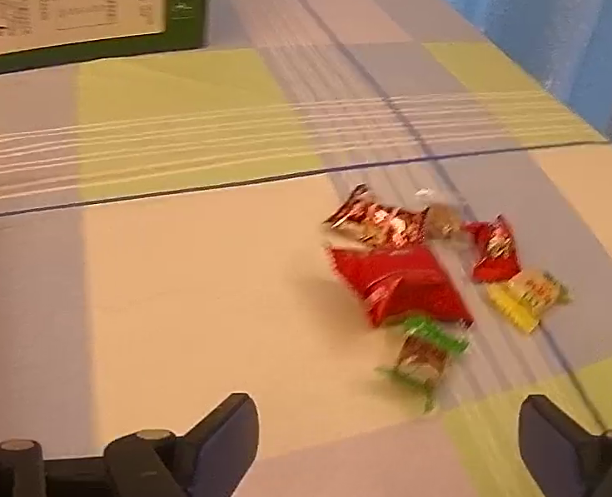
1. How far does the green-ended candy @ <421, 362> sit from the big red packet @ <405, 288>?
That's roughly 1.4 in.
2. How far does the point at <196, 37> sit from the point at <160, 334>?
That's roughly 11.2 in.
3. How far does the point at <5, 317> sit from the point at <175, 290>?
That's roughly 3.4 in.
